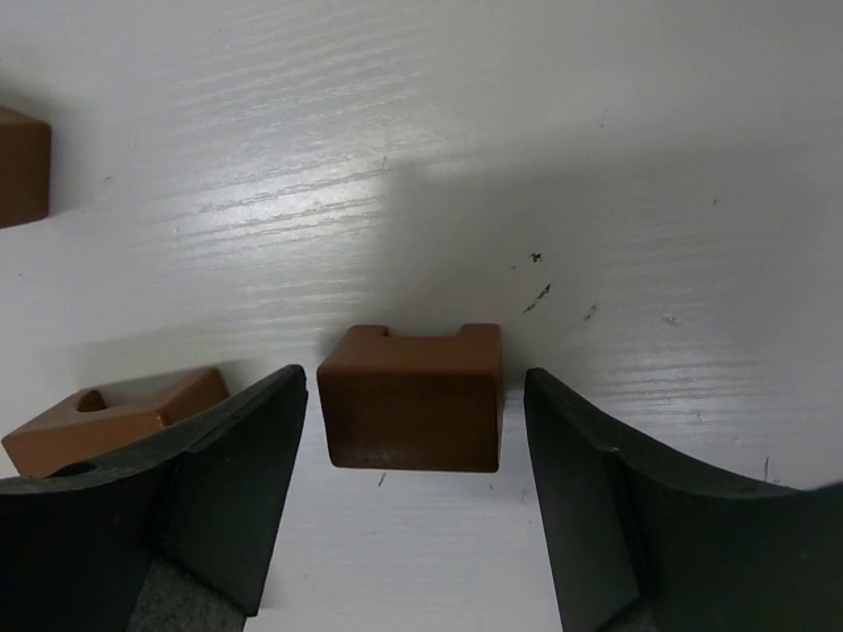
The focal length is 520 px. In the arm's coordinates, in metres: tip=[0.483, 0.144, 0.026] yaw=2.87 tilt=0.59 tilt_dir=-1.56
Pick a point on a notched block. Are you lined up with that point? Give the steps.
Notched block: pixel (411, 395)
Going straight down, the gripper lands at: (412, 378)
Error right in the picture ≈ 0.006 m
Error up in the picture ≈ 0.008 m (as if seen from straight overhead; perspective puts the point's pixel below the landing spot)
Picture right, in the arm's axes = (cos(yaw), sin(yaw)) = (cos(2.87), sin(2.87)) = (-0.963, 0.268)
Picture up, in the arm's axes = (-sin(yaw), cos(yaw)) = (-0.268, -0.963)
Move = error right · picture right + error up · picture up = 0.006 · (-0.963, 0.268) + 0.008 · (-0.268, -0.963) = (-0.008, -0.006) m
Target = tip + move = (0.483, 0.144) + (-0.008, -0.006) = (0.475, 0.138) m
Distance to move = √((-0.008)² + (-0.006)²) = 0.010 m
Lined up (within 0.02 m)? 0.010 < 0.02, so yes
